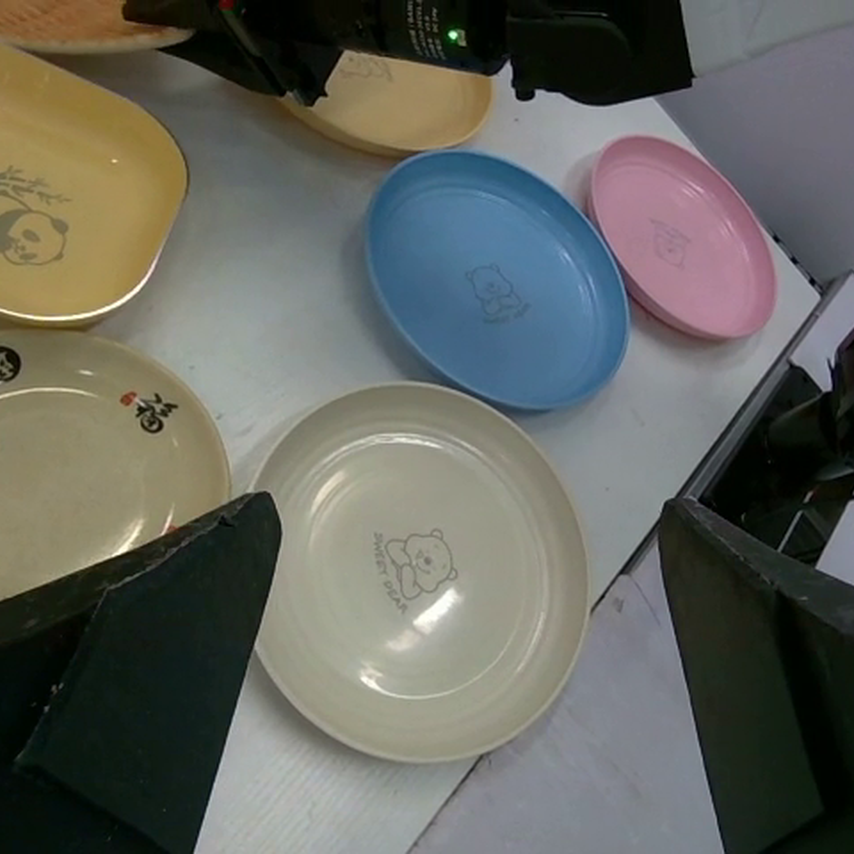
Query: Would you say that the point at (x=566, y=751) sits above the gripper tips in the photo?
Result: no
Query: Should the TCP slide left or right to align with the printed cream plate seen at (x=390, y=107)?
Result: left
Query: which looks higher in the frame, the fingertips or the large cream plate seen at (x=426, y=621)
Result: the fingertips
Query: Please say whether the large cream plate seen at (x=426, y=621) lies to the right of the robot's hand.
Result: no
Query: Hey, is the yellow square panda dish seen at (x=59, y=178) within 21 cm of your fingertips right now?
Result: no
